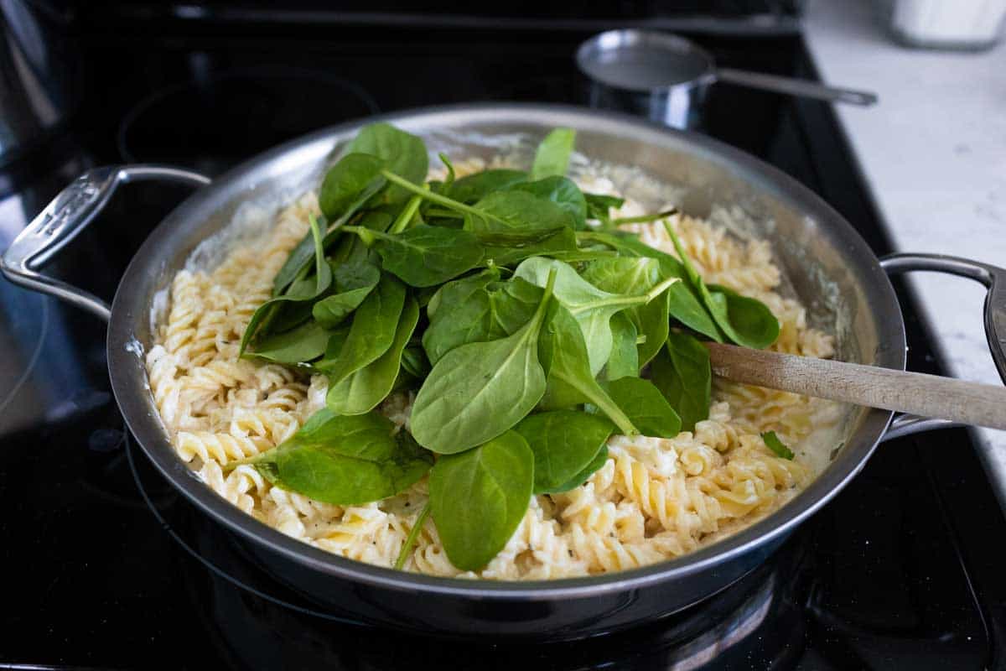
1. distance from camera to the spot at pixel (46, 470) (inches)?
21.5 inches
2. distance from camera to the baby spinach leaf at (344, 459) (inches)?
19.3 inches
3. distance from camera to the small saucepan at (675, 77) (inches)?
28.8 inches
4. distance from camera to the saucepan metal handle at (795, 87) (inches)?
28.1 inches
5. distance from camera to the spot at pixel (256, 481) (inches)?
19.4 inches
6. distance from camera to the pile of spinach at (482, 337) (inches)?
19.5 inches
